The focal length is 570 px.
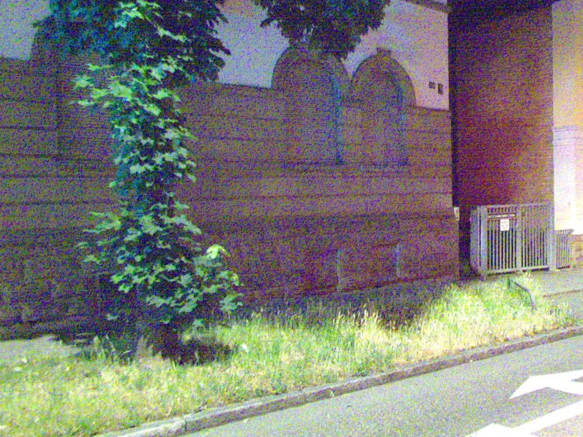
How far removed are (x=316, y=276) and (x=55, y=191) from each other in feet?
13.4

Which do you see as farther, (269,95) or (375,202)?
(375,202)

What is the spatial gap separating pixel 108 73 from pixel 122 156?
0.67 metres

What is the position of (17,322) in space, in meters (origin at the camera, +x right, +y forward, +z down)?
(-3.12, 7.08, 1.16)

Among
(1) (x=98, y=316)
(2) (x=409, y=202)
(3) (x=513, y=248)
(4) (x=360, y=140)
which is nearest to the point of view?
(1) (x=98, y=316)

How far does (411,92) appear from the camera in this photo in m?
10.5

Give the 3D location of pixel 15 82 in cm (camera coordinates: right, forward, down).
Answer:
(-312, 700, -150)

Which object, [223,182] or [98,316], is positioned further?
[223,182]

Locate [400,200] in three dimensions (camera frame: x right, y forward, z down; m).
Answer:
(2.03, 10.40, -0.32)

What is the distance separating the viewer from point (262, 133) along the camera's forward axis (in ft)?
28.9

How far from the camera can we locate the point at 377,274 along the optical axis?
1017 centimetres

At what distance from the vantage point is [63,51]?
16.8 ft

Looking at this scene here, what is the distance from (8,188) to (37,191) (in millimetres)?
293

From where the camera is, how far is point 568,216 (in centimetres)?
1404

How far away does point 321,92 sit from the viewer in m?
9.58

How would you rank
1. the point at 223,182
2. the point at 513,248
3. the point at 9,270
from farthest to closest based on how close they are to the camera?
the point at 513,248 > the point at 223,182 > the point at 9,270

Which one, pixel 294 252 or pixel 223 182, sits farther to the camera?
pixel 294 252

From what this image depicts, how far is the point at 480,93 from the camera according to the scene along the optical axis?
1623 centimetres

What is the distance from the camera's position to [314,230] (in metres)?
9.27

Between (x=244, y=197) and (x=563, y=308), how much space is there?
15.8ft

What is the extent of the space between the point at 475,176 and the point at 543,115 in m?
2.74

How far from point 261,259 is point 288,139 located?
1.91m

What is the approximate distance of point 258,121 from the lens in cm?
875
